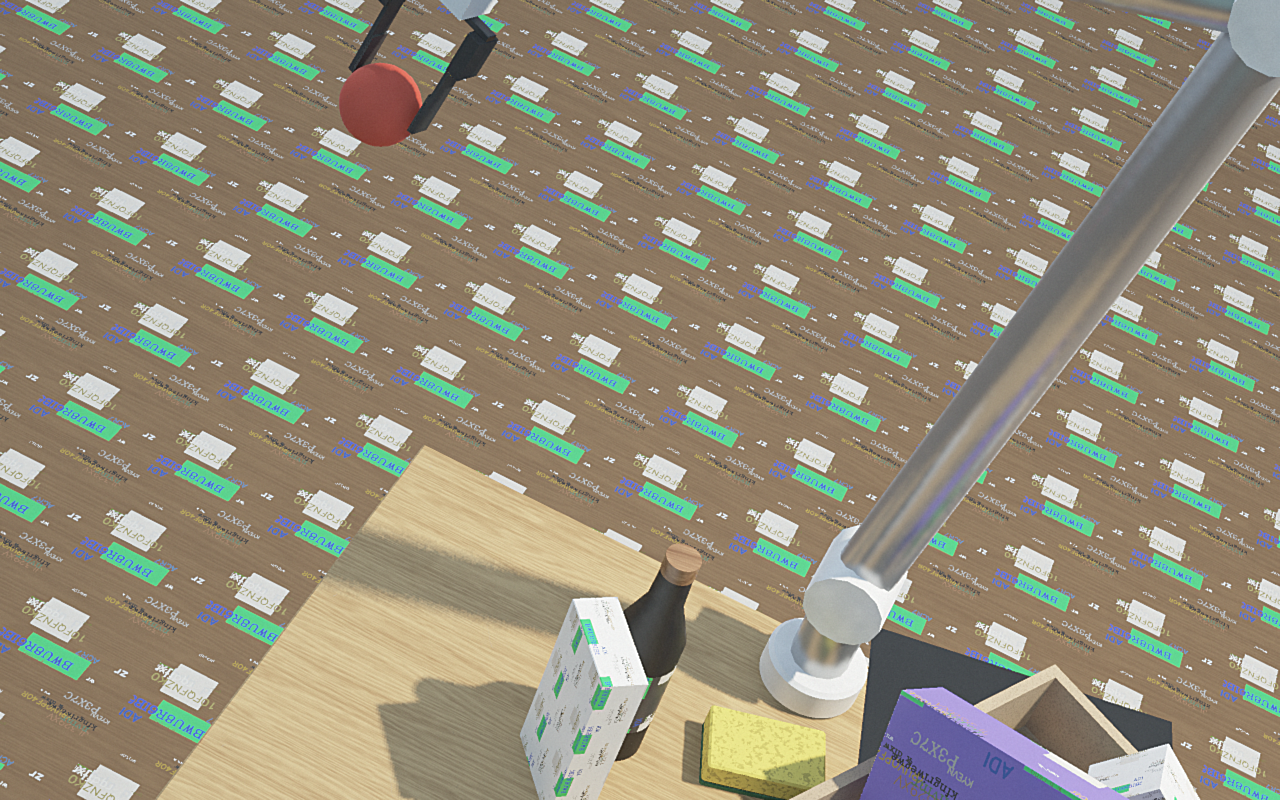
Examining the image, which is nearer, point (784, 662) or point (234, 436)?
point (784, 662)

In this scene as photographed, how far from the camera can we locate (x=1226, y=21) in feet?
4.805

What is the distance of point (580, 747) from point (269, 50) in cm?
253.0

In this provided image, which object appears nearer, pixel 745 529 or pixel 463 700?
pixel 463 700

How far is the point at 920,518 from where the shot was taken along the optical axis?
180.1 centimetres

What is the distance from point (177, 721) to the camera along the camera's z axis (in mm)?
2871

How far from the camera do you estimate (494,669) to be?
189.8cm

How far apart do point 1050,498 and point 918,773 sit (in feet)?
6.539

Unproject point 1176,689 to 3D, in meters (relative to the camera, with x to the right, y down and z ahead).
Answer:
(0.852, 0.460, 3.446)

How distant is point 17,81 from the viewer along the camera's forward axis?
12.246ft

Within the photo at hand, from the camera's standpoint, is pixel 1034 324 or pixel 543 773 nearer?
pixel 1034 324

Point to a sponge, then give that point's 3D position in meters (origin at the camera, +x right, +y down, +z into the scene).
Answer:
(759,755), at (0.103, 0.307, 1.873)

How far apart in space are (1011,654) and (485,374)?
3.121ft

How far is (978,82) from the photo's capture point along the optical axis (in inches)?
181.96

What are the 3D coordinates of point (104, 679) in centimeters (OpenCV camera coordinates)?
(-71.3, 37.2, 288.7)

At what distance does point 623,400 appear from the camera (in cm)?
357.5

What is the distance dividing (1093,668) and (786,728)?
1.640 meters

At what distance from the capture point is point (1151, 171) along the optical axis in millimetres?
1547
